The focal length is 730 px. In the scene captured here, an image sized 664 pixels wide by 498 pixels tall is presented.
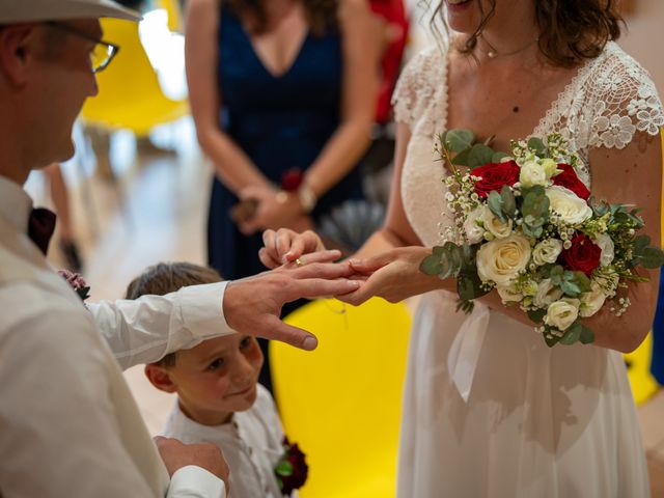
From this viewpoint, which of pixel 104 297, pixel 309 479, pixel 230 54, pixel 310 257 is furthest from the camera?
pixel 104 297

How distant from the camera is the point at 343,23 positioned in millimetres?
2471

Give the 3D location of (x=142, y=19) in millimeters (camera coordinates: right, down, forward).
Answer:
(-300, -364, 1160)

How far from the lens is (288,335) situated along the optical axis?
1213 millimetres

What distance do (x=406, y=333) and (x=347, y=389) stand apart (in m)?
0.23

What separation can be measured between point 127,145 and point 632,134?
19.4ft

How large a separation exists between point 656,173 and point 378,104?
2.89 metres

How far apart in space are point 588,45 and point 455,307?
574mm

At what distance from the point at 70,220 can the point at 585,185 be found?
11.6ft

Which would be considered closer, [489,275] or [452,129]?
[489,275]

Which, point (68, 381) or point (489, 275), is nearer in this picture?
point (68, 381)

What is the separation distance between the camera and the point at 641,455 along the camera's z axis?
1.50 metres

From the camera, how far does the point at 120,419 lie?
0.88 metres

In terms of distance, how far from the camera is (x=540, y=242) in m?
1.13

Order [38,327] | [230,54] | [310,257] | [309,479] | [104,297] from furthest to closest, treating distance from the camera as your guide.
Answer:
[104,297] → [230,54] → [309,479] → [310,257] → [38,327]

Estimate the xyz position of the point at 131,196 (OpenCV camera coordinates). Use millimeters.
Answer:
(-1523, -397, 5551)

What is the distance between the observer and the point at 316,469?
6.11ft

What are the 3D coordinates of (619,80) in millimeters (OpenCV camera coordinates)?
(483, -283, 1229)

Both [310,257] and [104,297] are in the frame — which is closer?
[310,257]

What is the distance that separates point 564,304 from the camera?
3.67 ft

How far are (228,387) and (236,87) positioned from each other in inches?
50.7

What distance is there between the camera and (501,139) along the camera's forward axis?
4.54 feet

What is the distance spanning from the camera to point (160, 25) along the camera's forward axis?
4793mm
